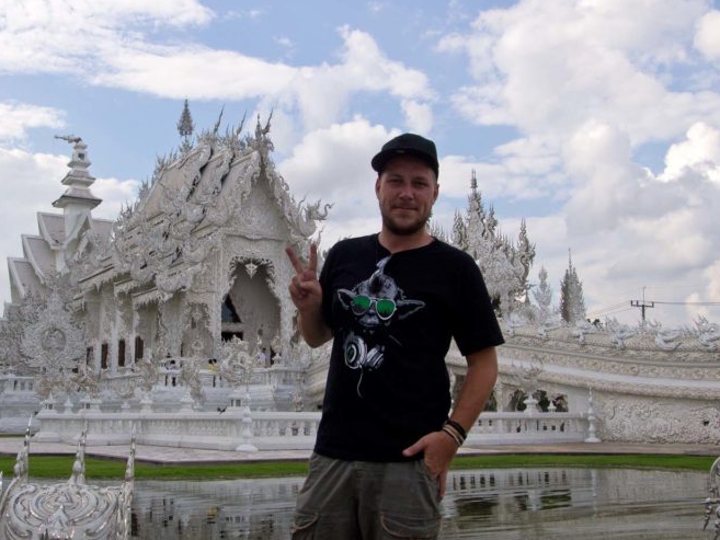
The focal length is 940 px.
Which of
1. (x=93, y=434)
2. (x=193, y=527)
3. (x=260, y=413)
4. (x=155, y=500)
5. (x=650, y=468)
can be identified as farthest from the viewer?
(x=93, y=434)

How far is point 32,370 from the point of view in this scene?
29.4 m

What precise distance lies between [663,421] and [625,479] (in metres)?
7.59

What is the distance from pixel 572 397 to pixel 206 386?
8.20 m

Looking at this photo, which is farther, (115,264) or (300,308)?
(115,264)

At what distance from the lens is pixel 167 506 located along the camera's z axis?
7.92 m

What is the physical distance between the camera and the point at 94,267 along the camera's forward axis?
32.2 metres

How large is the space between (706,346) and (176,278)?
1397cm

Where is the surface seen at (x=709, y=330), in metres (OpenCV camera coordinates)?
(6.44, 1.11, 17.98)

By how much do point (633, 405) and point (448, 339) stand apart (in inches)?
640

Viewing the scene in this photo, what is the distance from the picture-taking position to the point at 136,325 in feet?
94.8

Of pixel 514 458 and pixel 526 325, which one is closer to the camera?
pixel 514 458

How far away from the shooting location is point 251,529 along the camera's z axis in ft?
21.8

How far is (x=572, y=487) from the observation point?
9.70m

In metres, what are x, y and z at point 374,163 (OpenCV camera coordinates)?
(0.04, -0.34, 3.04)

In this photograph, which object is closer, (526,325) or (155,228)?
(526,325)

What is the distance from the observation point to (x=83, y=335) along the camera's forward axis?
99.8 ft

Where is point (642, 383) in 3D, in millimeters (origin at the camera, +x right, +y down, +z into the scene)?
(5275, 2134, 18123)

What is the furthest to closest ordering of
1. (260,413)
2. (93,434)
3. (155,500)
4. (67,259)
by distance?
(67,259)
(93,434)
(260,413)
(155,500)

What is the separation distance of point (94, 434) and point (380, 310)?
16.4m

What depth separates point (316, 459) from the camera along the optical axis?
293 centimetres

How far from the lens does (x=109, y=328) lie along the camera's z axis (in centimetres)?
3264

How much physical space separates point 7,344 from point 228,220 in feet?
29.2
